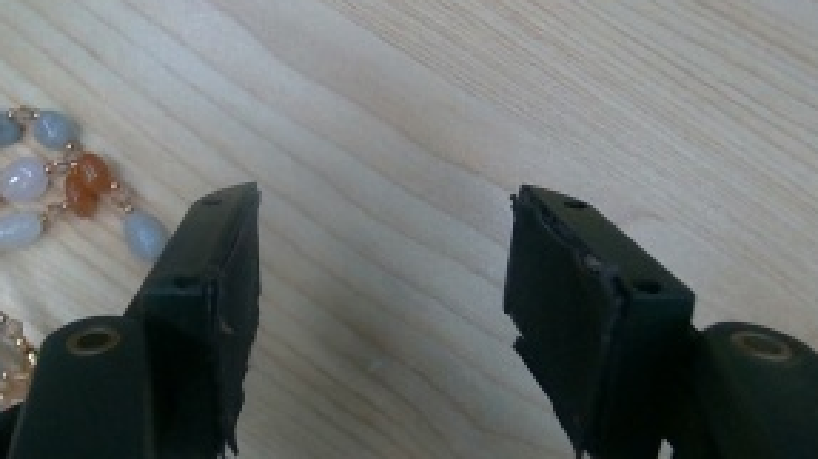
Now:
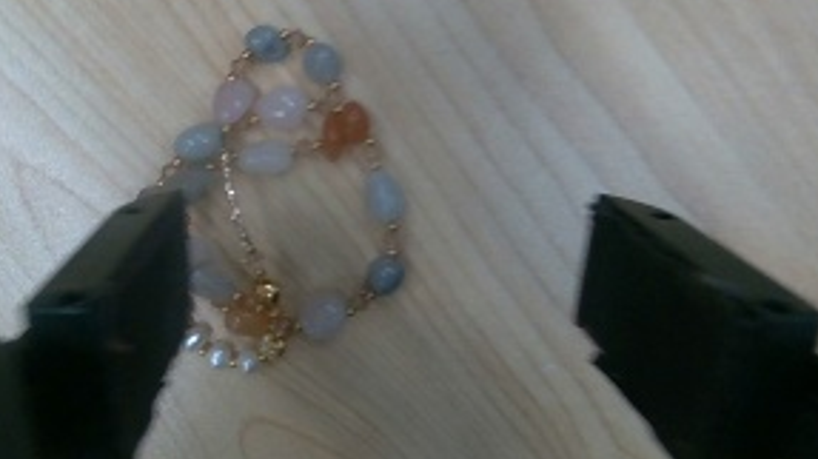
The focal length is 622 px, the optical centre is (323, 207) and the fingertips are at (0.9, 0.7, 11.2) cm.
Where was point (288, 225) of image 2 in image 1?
[55, 290]
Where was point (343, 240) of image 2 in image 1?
[120, 293]
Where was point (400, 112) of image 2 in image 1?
[149, 157]
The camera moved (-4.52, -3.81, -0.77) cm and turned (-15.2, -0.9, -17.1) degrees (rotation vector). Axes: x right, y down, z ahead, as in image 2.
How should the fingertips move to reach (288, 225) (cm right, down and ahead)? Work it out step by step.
Same point in image 1: (55, 290)
Lens distortion: small
Corrected for the turn = (55, 290) rotated by (15.2, 0.9, 17.1) degrees = (74, 44)
Disparity in x = 74 − 288 = -214 px
Pixels from centre = 74 − 323 = -249 px
Depth = (focal length × move right − pixels from centre × move ahead) ÷ disparity = (622 × (-4.52) − (-249) × (-0.77)) ÷ (-214) = (-2811.44 − 191.73) ÷ (-214) = -3003.17 ÷ (-214) = 14.0 cm
Right of the camera = (x − centre x) × depth ÷ focal length = (288 − 323) × 14.0 ÷ 622 = -0.8 cm
Down from the camera = (y − centre y) × depth ÷ focal length = (225 − 207) × 14.0 ÷ 622 = 0.4 cm
From the fingertips = (right, down, depth) − fingertips = (-0.8, 0.4, 14.0) − (0.9, 0.7, 11.2) = (-1.7, -0.3, 2.8) cm
Would the fingertips close on that exact spot? no
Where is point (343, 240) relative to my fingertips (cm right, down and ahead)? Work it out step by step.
Same point in image 1: (120, 293)
Lens distortion: small
Corrected for the turn = (120, 293) rotated by (15.2, 0.9, 17.1) degrees = (137, 67)
Disparity in x = 137 − 343 = -206 px
Pixels from centre = 137 − 323 = -186 px
Depth = (focal length × move right − pixels from centre × move ahead) ÷ disparity = (622 × (-4.52) − (-186) × (-0.77)) ÷ (-206) = (-2811.44 − 143.22) ÷ (-206) = -2954.66 ÷ (-206) = 14.3 cm
Right of the camera = (x − centre x) × depth ÷ focal length = (343 − 323) × 14.3 ÷ 622 = 0.5 cm
Down from the camera = (y − centre y) × depth ÷ focal length = (240 − 207) × 14.3 ÷ 622 = 0.8 cm
From the fingertips = (right, down, depth) − fingertips = (0.5, 0.8, 14.3) − (0.9, 0.7, 11.2) = (-0.4, 0.1, 3.1) cm
Would the fingertips close on that exact spot? no
